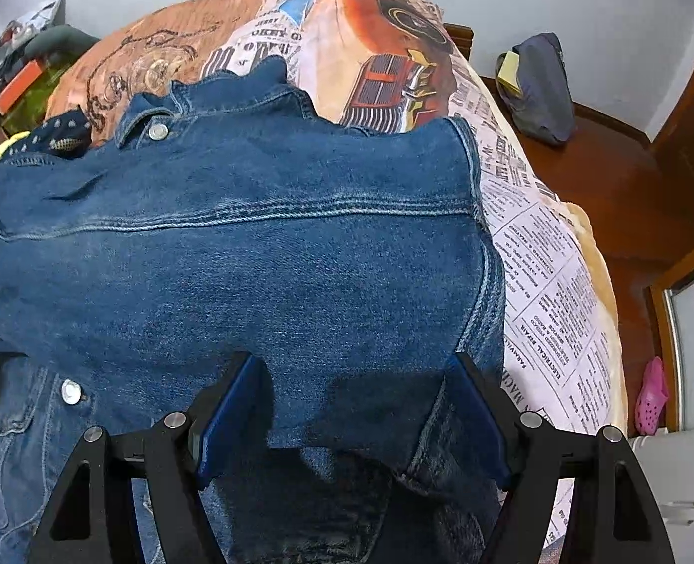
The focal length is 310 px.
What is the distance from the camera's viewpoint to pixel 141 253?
140mm

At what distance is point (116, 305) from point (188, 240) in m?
0.05

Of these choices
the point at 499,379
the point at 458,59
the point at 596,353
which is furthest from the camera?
the point at 458,59

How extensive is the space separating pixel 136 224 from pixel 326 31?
14.13 inches

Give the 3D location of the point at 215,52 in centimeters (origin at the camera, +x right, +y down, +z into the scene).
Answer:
(-16.7, -29.0, 28.1)

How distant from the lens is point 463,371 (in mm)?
96

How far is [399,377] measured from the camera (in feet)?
0.38

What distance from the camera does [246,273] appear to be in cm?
13.2

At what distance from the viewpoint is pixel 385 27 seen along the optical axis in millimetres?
345

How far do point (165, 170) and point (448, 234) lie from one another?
0.604 ft

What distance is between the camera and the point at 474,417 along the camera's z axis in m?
0.08

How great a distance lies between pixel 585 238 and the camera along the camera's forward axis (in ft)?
0.63

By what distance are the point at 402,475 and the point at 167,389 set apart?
10.8cm

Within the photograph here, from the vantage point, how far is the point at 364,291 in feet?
0.41

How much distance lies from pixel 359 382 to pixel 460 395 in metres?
0.04

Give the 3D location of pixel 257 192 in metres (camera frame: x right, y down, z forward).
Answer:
(-0.049, -0.049, 0.157)

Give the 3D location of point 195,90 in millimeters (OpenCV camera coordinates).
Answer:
(-149, -188, 232)

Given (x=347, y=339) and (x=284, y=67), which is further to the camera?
(x=284, y=67)

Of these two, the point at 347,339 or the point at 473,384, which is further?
the point at 347,339

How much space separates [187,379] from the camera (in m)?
0.12

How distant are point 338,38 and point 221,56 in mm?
155

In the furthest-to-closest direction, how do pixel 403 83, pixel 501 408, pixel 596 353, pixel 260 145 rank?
pixel 403 83 > pixel 260 145 > pixel 596 353 > pixel 501 408

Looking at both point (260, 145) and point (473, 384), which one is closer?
point (473, 384)
